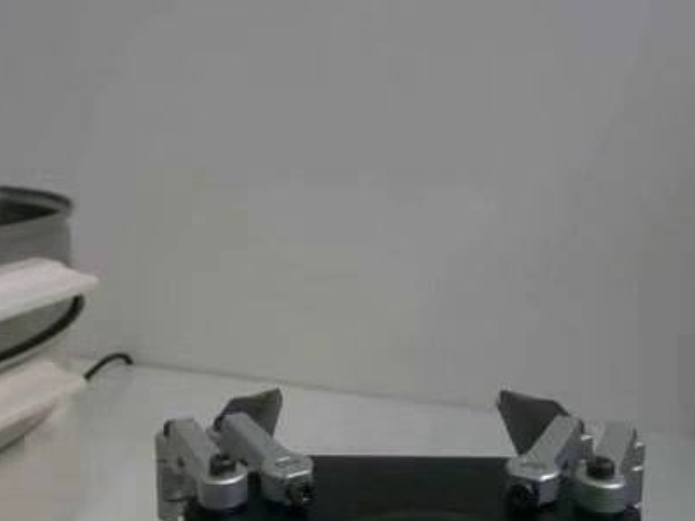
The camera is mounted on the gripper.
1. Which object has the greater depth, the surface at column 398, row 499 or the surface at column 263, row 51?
surface at column 263, row 51
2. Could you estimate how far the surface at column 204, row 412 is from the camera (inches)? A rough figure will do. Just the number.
23
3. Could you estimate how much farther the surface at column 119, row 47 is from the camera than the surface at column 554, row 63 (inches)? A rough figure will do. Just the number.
4
